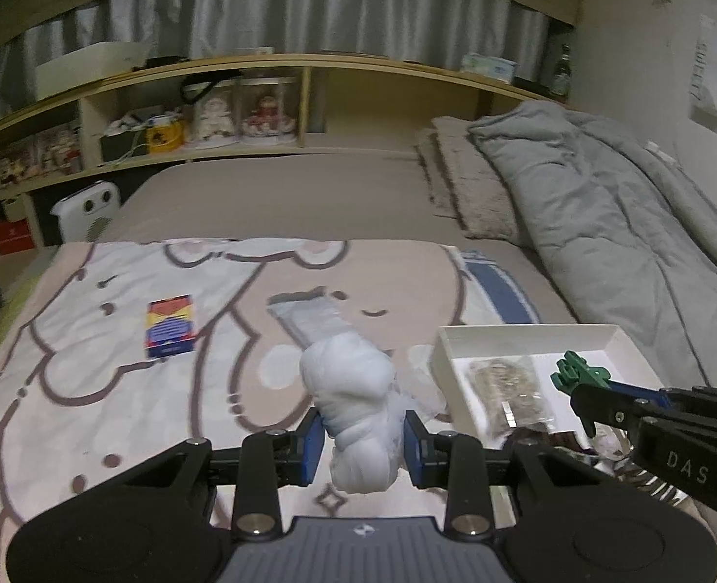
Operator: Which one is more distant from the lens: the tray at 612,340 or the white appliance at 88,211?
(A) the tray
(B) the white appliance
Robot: B
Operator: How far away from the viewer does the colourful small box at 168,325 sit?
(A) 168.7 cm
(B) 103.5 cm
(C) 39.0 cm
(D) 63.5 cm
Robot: C
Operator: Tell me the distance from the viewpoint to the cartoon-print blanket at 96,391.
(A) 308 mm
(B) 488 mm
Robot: A
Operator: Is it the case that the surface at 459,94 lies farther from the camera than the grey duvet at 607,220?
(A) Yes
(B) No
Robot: A
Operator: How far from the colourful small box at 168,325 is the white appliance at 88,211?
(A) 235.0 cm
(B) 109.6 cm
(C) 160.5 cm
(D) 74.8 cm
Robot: D
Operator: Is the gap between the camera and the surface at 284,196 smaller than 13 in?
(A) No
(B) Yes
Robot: A
